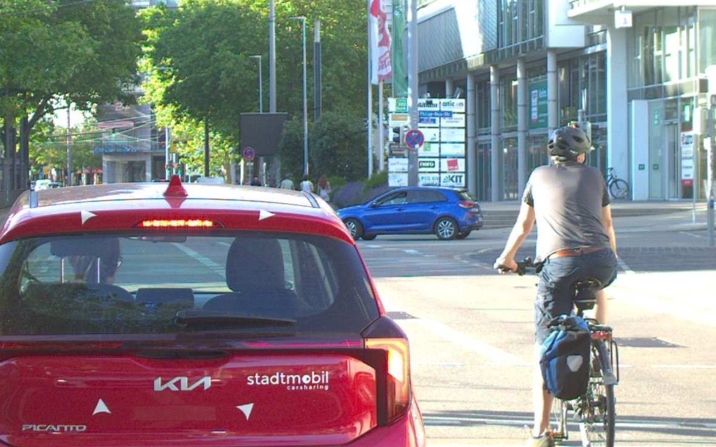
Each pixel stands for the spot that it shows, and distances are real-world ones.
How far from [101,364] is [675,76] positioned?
68419 mm

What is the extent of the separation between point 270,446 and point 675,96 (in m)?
68.1

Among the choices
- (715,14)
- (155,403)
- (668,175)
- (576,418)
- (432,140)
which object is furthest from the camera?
(668,175)

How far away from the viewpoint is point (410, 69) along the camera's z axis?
76047 millimetres

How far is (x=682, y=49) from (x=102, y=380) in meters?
67.6

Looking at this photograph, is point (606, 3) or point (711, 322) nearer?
point (711, 322)

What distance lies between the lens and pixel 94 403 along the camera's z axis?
6299 millimetres

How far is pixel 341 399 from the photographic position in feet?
20.8

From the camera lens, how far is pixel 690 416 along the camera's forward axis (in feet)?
45.4

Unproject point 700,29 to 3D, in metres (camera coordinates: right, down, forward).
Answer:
(11.50, -6.48, 70.73)

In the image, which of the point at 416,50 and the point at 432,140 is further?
the point at 416,50

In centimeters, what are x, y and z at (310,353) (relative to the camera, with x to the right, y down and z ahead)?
(-14, 40, 641)

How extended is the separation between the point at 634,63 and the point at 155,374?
2830 inches

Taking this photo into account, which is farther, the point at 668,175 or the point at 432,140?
the point at 668,175

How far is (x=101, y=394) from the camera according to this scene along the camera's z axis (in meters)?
6.31

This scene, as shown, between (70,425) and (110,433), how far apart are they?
12 centimetres

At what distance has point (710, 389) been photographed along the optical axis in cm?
1569

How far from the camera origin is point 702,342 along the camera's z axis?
20.4 m

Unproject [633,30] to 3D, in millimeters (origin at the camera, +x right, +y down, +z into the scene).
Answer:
(10108, -7035, 77076)

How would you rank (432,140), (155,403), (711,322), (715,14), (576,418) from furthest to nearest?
1. (715,14)
2. (432,140)
3. (711,322)
4. (576,418)
5. (155,403)

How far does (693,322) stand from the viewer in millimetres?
23040

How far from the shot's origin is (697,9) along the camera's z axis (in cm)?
7058

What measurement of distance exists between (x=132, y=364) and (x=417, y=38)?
69.8 metres
